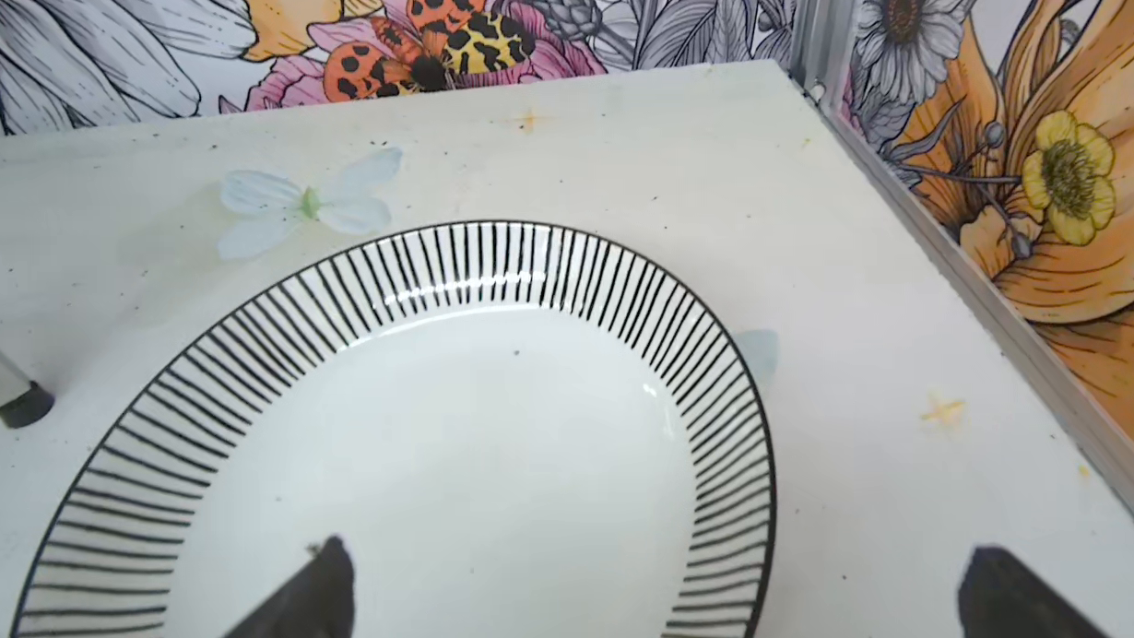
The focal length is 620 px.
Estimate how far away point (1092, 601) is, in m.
0.211
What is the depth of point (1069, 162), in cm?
32.3
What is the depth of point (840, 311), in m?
0.303
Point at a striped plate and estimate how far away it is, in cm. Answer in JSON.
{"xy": [415, 442], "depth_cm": 22.4}
